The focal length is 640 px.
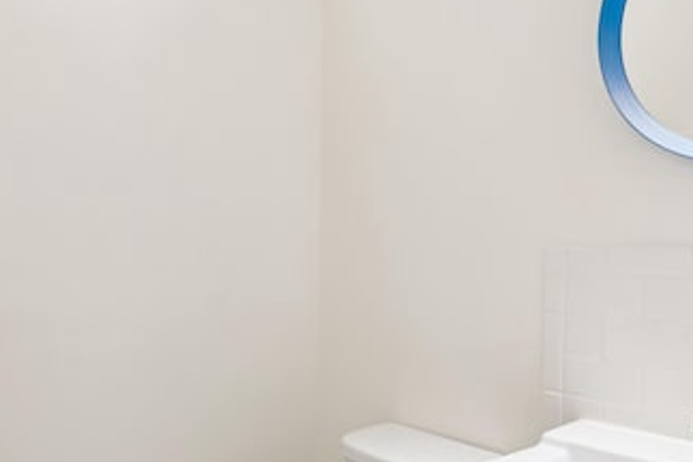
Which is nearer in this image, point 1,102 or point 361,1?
point 1,102

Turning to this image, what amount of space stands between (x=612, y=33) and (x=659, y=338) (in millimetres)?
572

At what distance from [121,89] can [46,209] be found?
33cm

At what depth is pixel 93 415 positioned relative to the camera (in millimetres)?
1448

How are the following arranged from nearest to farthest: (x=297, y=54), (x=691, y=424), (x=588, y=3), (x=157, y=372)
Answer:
(x=691, y=424) < (x=588, y=3) < (x=157, y=372) < (x=297, y=54)

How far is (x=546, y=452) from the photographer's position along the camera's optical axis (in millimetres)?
1078

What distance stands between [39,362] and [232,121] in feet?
2.50

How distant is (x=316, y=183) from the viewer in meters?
1.90

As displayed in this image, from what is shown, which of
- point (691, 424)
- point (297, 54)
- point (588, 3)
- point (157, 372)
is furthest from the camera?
point (297, 54)

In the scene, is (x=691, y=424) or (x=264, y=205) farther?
(x=264, y=205)

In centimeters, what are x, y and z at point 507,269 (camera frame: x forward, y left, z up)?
(139, -35, -9)

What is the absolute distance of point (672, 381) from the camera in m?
1.10

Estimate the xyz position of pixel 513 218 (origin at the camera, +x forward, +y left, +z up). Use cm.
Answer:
(138, -36, 2)

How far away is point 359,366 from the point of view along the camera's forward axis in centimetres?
174

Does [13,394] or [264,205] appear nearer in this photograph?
[13,394]

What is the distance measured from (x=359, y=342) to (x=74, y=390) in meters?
0.73

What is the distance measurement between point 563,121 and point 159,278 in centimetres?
99

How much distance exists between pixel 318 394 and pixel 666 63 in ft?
4.06

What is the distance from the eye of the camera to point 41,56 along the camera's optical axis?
142 cm

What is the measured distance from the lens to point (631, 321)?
1.17 metres

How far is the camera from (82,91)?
1470 mm

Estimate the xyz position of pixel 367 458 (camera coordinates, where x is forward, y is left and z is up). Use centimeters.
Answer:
(137, -5, -51)

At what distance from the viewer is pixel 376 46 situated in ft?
5.74
